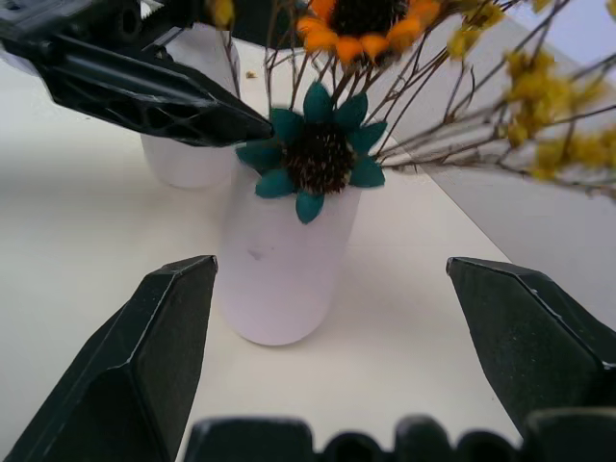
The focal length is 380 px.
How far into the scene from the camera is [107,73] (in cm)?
11.4

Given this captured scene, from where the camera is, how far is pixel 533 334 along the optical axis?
70 mm

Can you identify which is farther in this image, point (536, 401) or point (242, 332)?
point (242, 332)

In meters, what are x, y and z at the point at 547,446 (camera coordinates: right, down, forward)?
(0.030, 0.027, 0.047)

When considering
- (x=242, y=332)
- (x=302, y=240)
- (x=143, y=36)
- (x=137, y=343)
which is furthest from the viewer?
(x=242, y=332)

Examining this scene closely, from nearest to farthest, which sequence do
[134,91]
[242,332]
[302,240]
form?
[134,91]
[302,240]
[242,332]

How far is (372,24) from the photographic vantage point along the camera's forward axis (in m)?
0.117

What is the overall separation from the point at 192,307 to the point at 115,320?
0.065 ft

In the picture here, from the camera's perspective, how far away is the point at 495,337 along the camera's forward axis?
83 millimetres

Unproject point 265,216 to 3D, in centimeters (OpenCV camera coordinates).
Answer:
(-1.8, -0.6, 17.7)

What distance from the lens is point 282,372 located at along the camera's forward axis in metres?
0.241

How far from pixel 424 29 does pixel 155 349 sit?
115 millimetres

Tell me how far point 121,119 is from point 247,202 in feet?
0.223

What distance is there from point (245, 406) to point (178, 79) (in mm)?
187

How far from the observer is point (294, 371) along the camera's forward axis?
0.243 meters

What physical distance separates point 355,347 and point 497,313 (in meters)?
0.189

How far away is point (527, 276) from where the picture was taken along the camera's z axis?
0.250 ft

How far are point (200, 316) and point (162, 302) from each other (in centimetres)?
2.2

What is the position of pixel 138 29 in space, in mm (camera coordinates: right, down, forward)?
(-62, -74, 141)

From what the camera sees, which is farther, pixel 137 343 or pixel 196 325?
pixel 196 325

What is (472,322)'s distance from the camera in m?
0.094

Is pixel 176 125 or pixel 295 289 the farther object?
pixel 295 289

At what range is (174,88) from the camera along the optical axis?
115 mm
